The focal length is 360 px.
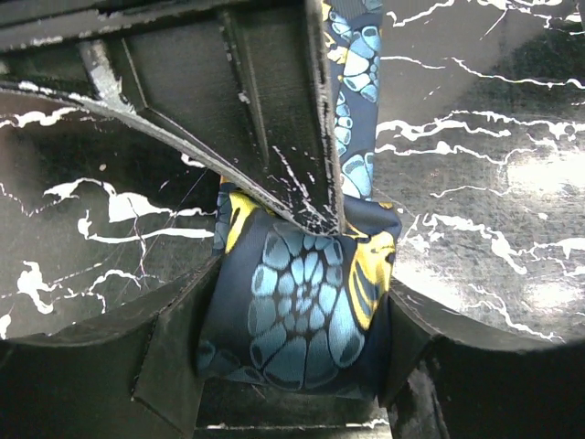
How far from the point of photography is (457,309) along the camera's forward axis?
0.523ft

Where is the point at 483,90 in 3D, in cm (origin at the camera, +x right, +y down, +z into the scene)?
(10.5, -7.4, 19.6)

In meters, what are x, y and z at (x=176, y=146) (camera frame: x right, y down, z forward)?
(-0.036, -0.023, 0.108)

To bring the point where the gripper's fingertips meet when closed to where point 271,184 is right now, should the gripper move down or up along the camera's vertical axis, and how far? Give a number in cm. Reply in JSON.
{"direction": "up", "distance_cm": 3.2}

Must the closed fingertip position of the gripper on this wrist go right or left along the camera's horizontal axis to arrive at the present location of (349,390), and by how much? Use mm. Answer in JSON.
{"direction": "right", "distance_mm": 19}

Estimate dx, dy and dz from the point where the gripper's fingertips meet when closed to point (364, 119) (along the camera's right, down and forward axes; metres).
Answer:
(0.032, -0.063, 0.003)

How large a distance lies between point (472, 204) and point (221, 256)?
12.3 cm

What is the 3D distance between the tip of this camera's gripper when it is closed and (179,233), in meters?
0.051

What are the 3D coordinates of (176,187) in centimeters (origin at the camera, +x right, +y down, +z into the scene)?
(-5.3, -1.6, 16.3)

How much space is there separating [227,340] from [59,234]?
3.83 inches

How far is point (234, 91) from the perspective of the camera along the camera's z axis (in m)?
0.099

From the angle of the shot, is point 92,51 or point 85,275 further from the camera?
point 85,275

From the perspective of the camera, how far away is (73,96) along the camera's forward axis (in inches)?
3.70

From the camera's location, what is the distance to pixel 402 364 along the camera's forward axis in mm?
94

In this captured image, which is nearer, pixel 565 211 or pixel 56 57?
pixel 56 57

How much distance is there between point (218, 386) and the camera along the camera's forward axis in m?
0.141

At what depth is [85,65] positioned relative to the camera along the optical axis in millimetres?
92

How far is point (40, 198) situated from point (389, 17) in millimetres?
204

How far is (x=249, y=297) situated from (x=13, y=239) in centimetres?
11.4

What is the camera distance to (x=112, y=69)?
94 millimetres

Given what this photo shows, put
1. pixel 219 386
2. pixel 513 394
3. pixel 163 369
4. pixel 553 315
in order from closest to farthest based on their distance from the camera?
pixel 513 394
pixel 163 369
pixel 219 386
pixel 553 315

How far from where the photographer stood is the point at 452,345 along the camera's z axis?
0.066 m

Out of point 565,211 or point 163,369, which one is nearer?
point 163,369

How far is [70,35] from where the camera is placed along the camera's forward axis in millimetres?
84

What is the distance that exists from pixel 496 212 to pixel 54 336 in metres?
0.183

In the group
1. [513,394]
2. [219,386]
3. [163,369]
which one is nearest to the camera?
[513,394]

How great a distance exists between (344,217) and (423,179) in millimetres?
74
